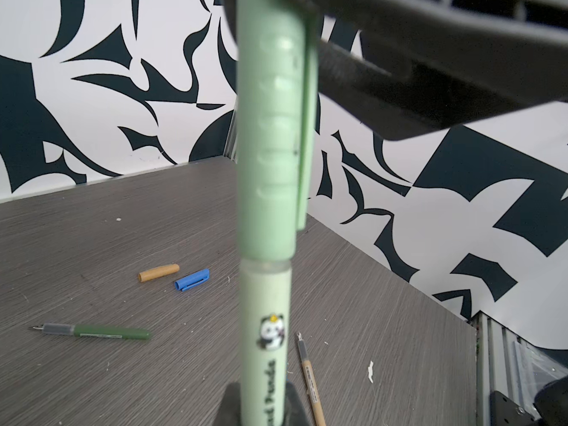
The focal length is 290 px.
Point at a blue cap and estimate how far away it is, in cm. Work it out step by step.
Position in the image: (192, 280)
Edges: (175, 287), (209, 273)
Apparent span = √((209 - 175)² + (287 - 273)²) = 37 px
Actual span ≈ 5.5 cm
Depth = focal length × actual span / apparent span = 290 × 5.5 / 37 = 43.1 cm
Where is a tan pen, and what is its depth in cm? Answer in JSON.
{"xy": [303, 351], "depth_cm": 39.5}
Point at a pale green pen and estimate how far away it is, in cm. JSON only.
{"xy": [277, 39], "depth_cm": 5.0}
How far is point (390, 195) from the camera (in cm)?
65.5
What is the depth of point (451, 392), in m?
0.43
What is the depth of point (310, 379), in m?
0.37
